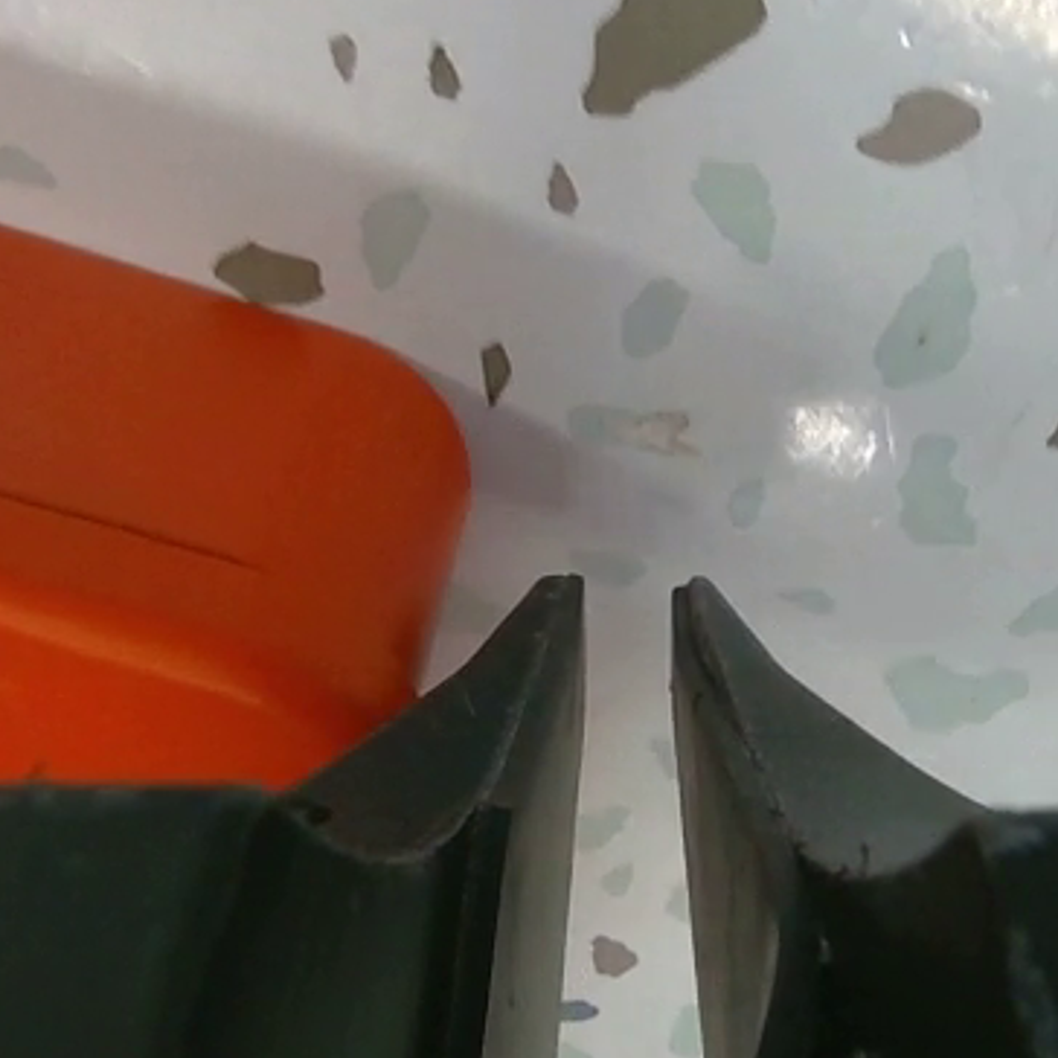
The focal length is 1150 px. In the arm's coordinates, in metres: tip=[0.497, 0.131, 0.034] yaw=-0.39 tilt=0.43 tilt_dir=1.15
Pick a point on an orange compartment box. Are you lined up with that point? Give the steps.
Orange compartment box: pixel (39, 507)
Spot straight below the gripper: (622, 529)
Offset right in the image: about -0.054 m
Offset up in the image: about 0.030 m
Image right, in the arm's axes = (cos(yaw), sin(yaw)) = (cos(-0.39), sin(-0.39)) = (0.925, -0.380)
Image up, in the arm's axes = (-sin(yaw), cos(yaw)) = (0.380, 0.925)
Move = offset right * image right + offset up * image up = -0.054 * (0.925, -0.380) + 0.030 * (0.380, 0.925) = (-0.039, 0.048) m
Goal = tip + move = (0.497, 0.131) + (-0.039, 0.048) = (0.458, 0.179) m
Length of the move = sqrt((-0.039)^2 + 0.048^2) = 0.062 m
Lined up (within 0.02 m)? 0.062 >= 0.02, so no
